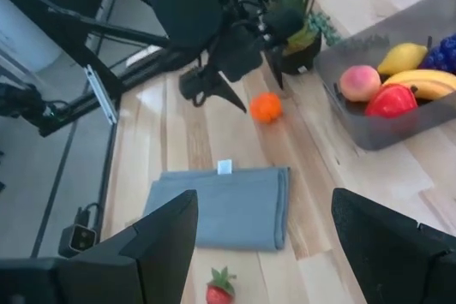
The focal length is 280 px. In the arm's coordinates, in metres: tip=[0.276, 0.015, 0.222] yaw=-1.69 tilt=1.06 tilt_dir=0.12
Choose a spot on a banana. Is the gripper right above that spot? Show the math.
Banana: at (435, 82)
Where the gripper would land: (341, 301)
Error right in the image ≈ 0.164 m
Error up in the image ≈ 0.221 m
Image right, in the arm's axes = (cos(yaw), sin(yaw)) = (cos(-1.69), sin(-1.69)) = (-0.119, -0.993)
Image up, in the arm's axes = (-sin(yaw), cos(yaw)) = (0.993, -0.119)
Move = error right × image right + error up × image up = 0.164 × (-0.119, -0.993) + 0.221 × (0.993, -0.119) = (0.200, -0.189) m
Goal = tip + move = (0.276, 0.015) + (0.200, -0.189) = (0.476, -0.174) m
Distance to move = √(0.200² + (-0.189)²) = 0.275 m
Lined up (within 0.02 m)? 0.275 ≥ 0.02, so no
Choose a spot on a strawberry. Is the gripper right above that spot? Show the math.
Strawberry: at (225, 291)
Where the gripper would land: (341, 301)
Error right in the image ≈ -0.122 m
Error up in the image ≈ 0.015 m
Image right, in the arm's axes = (cos(yaw), sin(yaw)) = (cos(-1.69), sin(-1.69)) = (-0.119, -0.993)
Image up, in the arm's axes = (-sin(yaw), cos(yaw)) = (0.993, -0.119)
Move = error right × image right + error up × image up = -0.122 × (-0.119, -0.993) + 0.015 × (0.993, -0.119) = (0.029, 0.119) m
Goal = tip + move = (0.276, 0.015) + (0.029, 0.119) = (0.305, 0.134) m
Distance to move = √(0.029² + 0.119²) = 0.122 m
Lined up (within 0.02 m)? 0.122 ≥ 0.02, so no
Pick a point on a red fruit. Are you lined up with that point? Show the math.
Red fruit: at (393, 102)
Where the gripper would land: (341, 301)
Error right in the image ≈ 0.109 m
Error up in the image ≈ 0.195 m
Image right, in the arm's axes = (cos(yaw), sin(yaw)) = (cos(-1.69), sin(-1.69)) = (-0.119, -0.993)
Image up, in the arm's axes = (-sin(yaw), cos(yaw)) = (0.993, -0.119)
Move = error right × image right + error up × image up = 0.109 × (-0.119, -0.993) + 0.195 × (0.993, -0.119) = (0.181, -0.131) m
Goal = tip + move = (0.276, 0.015) + (0.181, -0.131) = (0.457, -0.116) m
Distance to move = √(0.181² + (-0.131)²) = 0.223 m
Lined up (within 0.02 m)? 0.223 ≥ 0.02, so no
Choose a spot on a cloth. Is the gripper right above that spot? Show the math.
Cloth: at (243, 196)
Where the gripper would land: (341, 301)
Error right in the image ≈ -0.104 m
Error up in the image ≈ 0.138 m
Image right, in the arm's axes = (cos(yaw), sin(yaw)) = (cos(-1.69), sin(-1.69)) = (-0.119, -0.993)
Image up, in the arm's axes = (-sin(yaw), cos(yaw)) = (0.993, -0.119)
Move = error right × image right + error up × image up = -0.104 × (-0.119, -0.993) + 0.138 × (0.993, -0.119) = (0.149, 0.087) m
Goal = tip + move = (0.276, 0.015) + (0.149, 0.087) = (0.425, 0.102) m
Distance to move = √(0.149² + 0.087²) = 0.173 m
Lined up (within 0.02 m)? 0.173 ≥ 0.02, so no
